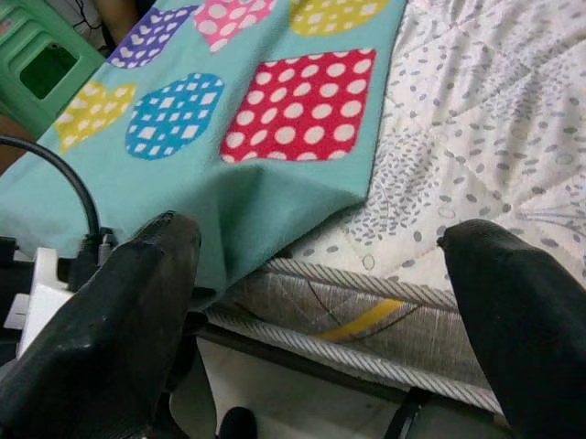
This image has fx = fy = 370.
Tell me the distance from the viewpoint to the spot at x=415, y=137.
[1] 208 mm
[2] 1306 mm
[3] 384 mm
[4] 708 mm
=> 1
What distance is the spot at x=403, y=93 from the camera at?
[1] 230 mm
[2] 146 mm
=> 1
depth from camera for the spot at x=5, y=15
[1] 340 mm
[2] 103 mm
[3] 616 mm
[4] 187 mm
=> 3
Estimate the camera's range to the spot at x=525, y=168.
[1] 1426 mm
[2] 175 mm
[3] 709 mm
[4] 352 mm
=> 2
the depth at the spot at x=406, y=158?
[1] 1125 mm
[2] 635 mm
[3] 358 mm
[4] 202 mm
=> 4
